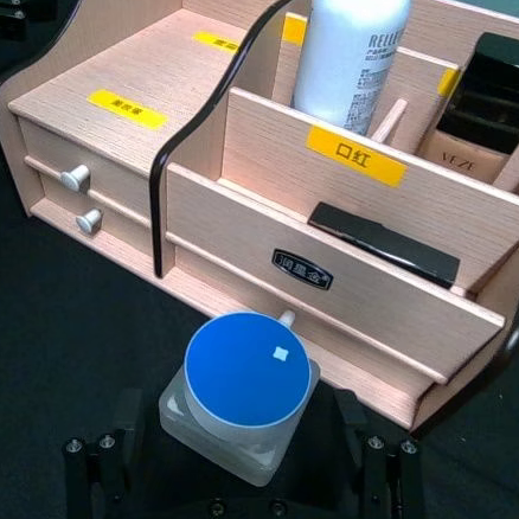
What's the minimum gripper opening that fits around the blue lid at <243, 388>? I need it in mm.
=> 52 mm
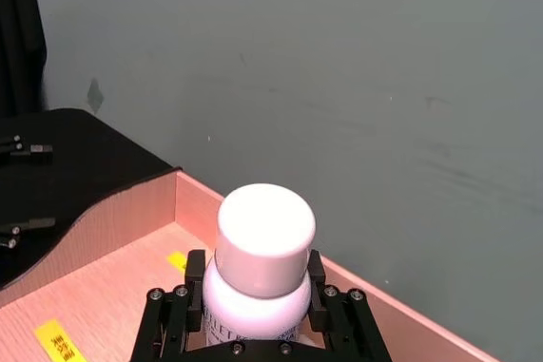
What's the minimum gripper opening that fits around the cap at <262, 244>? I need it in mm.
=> 31 mm
